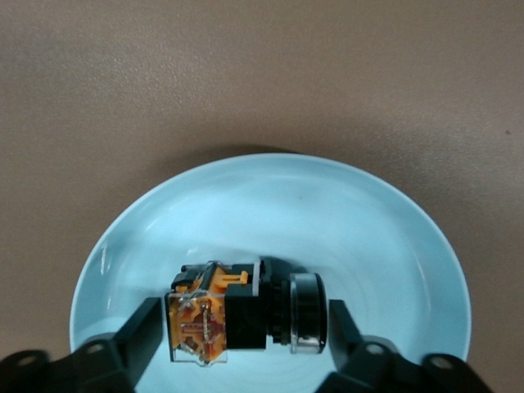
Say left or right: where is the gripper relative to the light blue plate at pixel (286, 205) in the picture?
left
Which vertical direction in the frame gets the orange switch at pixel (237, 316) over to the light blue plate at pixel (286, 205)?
up
